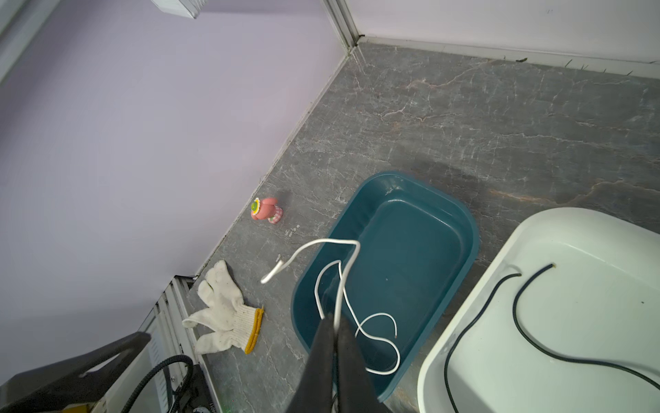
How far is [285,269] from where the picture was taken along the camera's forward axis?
1.413ft

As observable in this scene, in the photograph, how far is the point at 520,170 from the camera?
11.81 inches

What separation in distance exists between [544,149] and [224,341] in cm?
57.6

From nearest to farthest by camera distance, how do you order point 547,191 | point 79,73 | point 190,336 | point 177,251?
point 547,191
point 79,73
point 190,336
point 177,251

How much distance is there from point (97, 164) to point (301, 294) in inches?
15.81

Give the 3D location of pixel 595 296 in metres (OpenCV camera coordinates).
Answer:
(0.259, 0.091, 0.229)

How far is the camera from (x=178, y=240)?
0.541 metres

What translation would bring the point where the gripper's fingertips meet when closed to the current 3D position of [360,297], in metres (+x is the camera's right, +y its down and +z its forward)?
(0.040, 0.087, 0.248)

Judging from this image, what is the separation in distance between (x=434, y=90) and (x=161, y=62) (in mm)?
469

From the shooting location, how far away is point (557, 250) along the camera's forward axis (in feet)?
0.825

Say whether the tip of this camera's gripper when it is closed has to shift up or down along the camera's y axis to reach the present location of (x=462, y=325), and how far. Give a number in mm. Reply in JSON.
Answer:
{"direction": "down", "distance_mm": 74}

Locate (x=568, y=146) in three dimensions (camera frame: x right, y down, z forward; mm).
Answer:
(289, -60, 284)

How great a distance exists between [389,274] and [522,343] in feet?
0.504

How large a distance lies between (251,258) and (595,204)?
20.79 inches

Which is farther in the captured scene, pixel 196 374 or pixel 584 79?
pixel 196 374

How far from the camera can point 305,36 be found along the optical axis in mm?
533

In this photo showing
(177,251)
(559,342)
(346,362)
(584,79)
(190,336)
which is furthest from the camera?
(177,251)

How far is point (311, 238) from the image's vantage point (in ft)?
1.402

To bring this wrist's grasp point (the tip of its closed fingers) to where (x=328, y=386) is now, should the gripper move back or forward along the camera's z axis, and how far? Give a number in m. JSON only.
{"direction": "back", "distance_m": 0.035}

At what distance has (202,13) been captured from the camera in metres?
0.398

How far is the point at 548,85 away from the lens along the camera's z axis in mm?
320

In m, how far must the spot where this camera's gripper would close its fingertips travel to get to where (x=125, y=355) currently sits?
0.221

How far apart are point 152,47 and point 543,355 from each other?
25.43 inches

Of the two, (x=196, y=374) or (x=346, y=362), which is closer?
(x=346, y=362)

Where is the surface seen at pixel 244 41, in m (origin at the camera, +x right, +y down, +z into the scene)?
(-0.177, -0.291, 0.458)

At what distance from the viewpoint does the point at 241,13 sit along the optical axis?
1.430 feet
